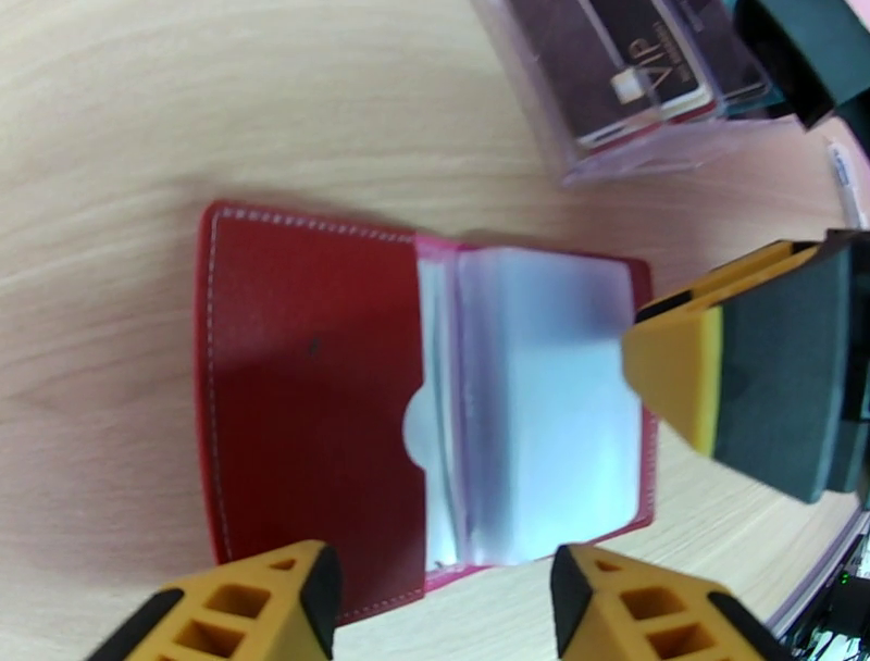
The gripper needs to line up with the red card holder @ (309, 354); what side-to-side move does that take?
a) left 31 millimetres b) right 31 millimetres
a
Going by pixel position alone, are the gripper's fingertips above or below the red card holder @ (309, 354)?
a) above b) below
b
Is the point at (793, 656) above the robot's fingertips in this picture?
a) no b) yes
a
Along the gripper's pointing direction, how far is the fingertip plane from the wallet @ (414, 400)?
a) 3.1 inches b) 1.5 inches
b
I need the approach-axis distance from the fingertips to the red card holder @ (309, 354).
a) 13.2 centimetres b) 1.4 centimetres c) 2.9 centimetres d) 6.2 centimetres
c
